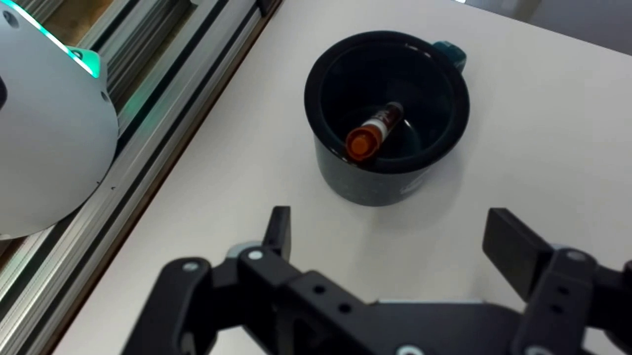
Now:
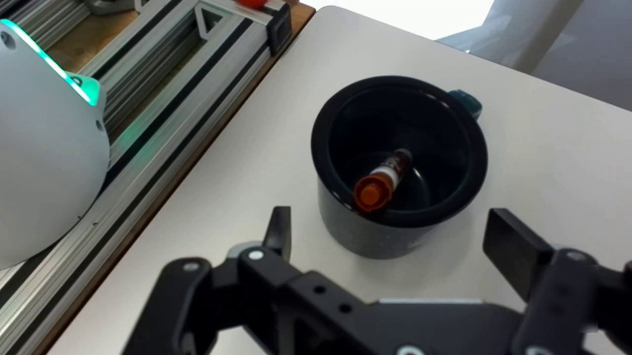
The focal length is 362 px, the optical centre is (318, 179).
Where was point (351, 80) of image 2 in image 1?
[339, 37]
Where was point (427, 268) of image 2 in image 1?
[419, 211]
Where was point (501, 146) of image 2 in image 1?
[489, 93]
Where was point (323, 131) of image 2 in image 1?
[314, 91]
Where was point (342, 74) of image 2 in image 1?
[334, 30]
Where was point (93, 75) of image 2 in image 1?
[91, 47]
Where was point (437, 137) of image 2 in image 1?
[424, 88]
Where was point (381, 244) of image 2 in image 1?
[375, 191]
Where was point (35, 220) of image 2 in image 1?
[60, 187]
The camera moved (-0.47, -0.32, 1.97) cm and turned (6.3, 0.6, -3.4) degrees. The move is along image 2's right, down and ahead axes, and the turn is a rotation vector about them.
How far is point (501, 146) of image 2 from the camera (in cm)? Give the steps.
Match in image 1: (489, 93)
Lens distortion: small
With the camera's turn undone = (489, 93) rotated by (-6.3, -0.6, 3.4) degrees = (485, 144)
Disparity in x = 485 - 501 = -16 px
Pixels from centre = 485 - 318 = 167 px
Depth = (focal length * move right - pixels from centre * move ahead) / disparity = (362 * (-0.47) - 167 * 1.97) / (-16) = (-170.14 - 328.99) / (-16) = -499.13 / (-16) = 31.2 cm
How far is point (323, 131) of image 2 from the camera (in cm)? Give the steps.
Match in image 1: (314, 91)
Lens distortion: small
With the camera's turn undone = (314, 91) rotated by (-6.3, -0.6, 3.4) degrees = (314, 132)
Disparity in x = 314 - 323 = -9 px, too small to triangulate
Depth ≈ 21.9 cm
